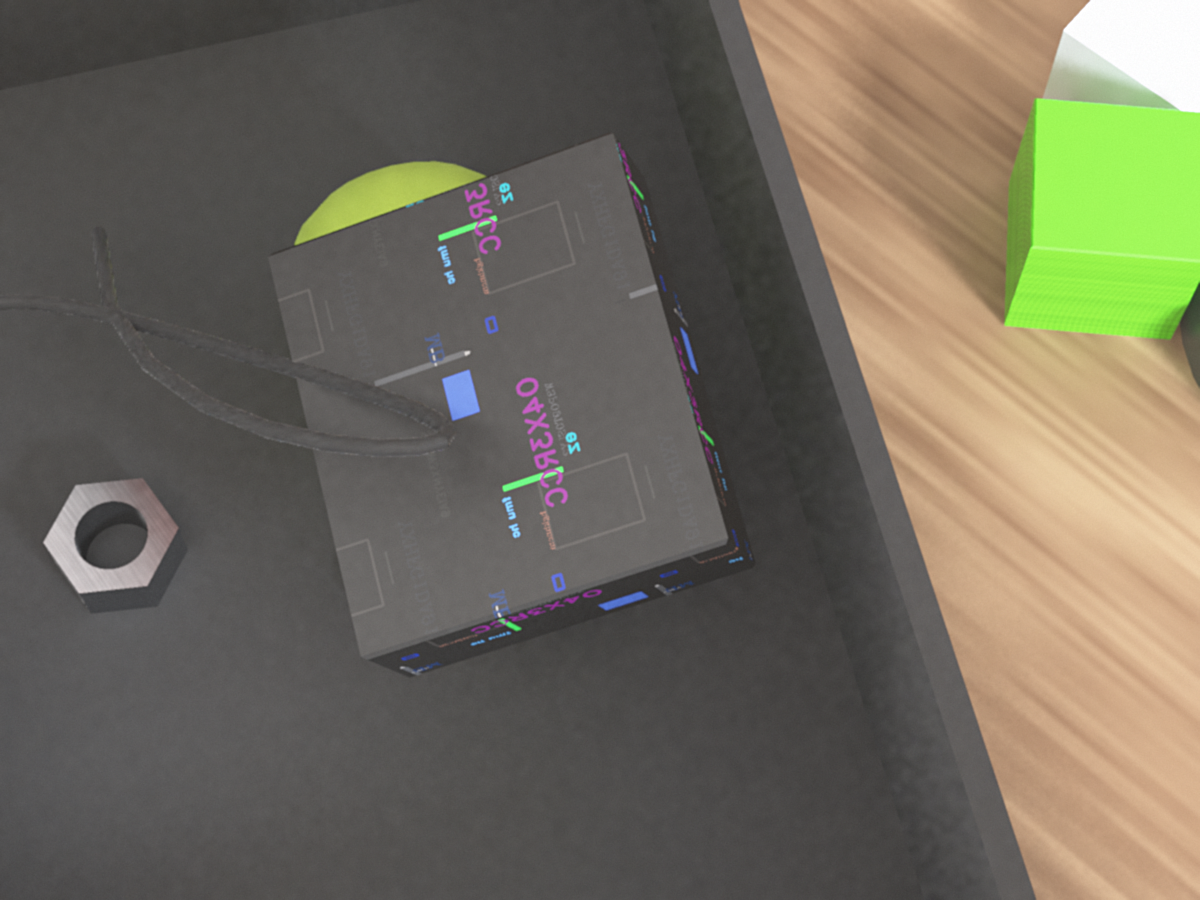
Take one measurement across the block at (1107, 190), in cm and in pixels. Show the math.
Real size: about 5.4 cm
Opposite edges: (1096, 332), (1114, 105)
Size in the image = sqrt((1114 - 1096)^2 + (332 - 105)^2) = 228 px
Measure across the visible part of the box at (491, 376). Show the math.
Real size: about 8.9 cm
Opposite edges: (439, 193), (563, 628)
Size in the image = sqrt((563 - 439)^2 + (628 - 193)^2) = 452 px
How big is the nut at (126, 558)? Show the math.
Real size: about 3.2 cm
Opposite edges: (75, 486), (158, 604)
Size in the image = sqrt((158 - 75)^2 + (604 - 486)^2) = 144 px
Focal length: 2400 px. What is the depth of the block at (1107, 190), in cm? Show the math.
Distance = focal length * real size / size in the image = 2400 * 5.4 / 228 = 56.8 cm
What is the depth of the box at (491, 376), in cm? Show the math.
Distance = focal length * real size / size in the image = 2400 * 8.9 / 452 = 47.3 cm
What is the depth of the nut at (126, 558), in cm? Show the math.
Distance = focal length * real size / size in the image = 2400 * 3.2 / 144 = 53.3 cm
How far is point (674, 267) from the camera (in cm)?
57.0
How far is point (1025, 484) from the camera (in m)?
0.550
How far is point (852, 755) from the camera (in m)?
0.521
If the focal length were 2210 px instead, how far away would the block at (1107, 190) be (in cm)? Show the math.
Distance = focal length * real size / size in the image = 2210 * 5.4 / 228 = 52.3 cm
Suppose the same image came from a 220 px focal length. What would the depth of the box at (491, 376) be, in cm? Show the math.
Distance = focal length * real size / size in the image = 220 * 8.9 / 452 = 4.3 cm
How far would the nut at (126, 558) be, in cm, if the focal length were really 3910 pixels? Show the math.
Distance = focal length * real size / size in the image = 3910 * 3.2 / 144 = 86.9 cm
